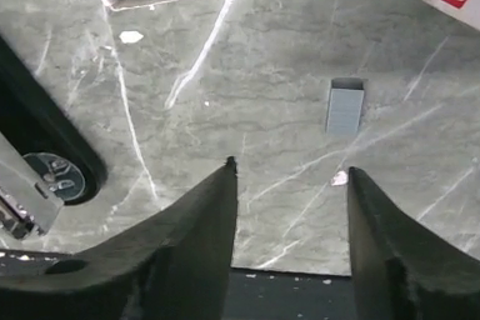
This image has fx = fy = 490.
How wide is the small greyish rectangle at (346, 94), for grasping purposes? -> I'd say 1.3 centimeters.
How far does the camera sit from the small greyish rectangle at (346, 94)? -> 19.1 centimeters, roughly.
